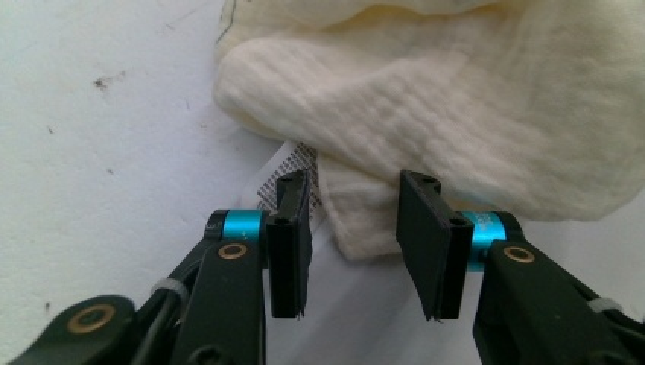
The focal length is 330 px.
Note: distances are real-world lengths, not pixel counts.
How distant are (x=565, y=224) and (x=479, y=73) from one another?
0.233 feet

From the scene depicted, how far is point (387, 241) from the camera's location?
0.324ft

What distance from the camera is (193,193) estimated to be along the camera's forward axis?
4.78 inches

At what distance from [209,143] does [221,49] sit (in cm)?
4.6

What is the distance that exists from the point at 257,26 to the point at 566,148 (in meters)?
0.116

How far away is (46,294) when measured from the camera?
10.4cm

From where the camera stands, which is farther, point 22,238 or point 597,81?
point 22,238

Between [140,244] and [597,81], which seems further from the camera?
[140,244]

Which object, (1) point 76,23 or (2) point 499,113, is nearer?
(2) point 499,113

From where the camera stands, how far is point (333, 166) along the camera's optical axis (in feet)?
0.340

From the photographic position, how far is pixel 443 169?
9.7 cm

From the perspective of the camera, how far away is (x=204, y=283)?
0.060 meters

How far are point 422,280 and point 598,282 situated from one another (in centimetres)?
8.5

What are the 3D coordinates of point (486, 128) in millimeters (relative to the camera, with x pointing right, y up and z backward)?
(48, 16, -97)

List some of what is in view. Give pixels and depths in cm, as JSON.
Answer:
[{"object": "printed label", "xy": [294, 161], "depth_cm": 10.7}]

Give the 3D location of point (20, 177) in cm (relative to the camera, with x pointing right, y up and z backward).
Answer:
(-11.0, 0.2, -11.9)

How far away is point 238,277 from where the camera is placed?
6.2cm

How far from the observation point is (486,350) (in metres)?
0.069
